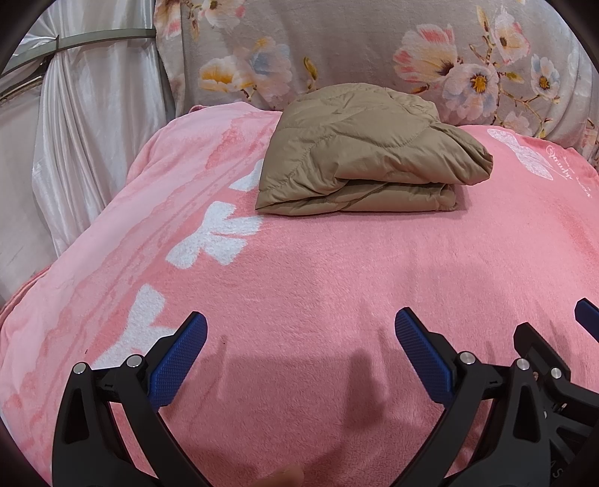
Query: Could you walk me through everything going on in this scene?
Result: A folded olive-tan quilted item rests on a soft pink blanket decorated with white bow shapes. Behind it is a grey fabric printed with large flowers, and a shiny pale curtain hangs at the left. Black gripper fingers with blue pads reach in from the bottom of the view.
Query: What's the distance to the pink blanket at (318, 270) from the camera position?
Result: 0.188 m
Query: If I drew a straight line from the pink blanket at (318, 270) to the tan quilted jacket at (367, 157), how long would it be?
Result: 0.110 m
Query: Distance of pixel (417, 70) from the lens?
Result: 0.397 m
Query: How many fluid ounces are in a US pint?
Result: A US pint has 16 US fluid ounces.
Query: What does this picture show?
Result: It shows a folded olive-tan quilted item lying on a pink blanket with white bows, seen from behind a gripper's black and blue fingers.
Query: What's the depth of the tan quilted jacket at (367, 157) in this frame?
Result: 0.195 m
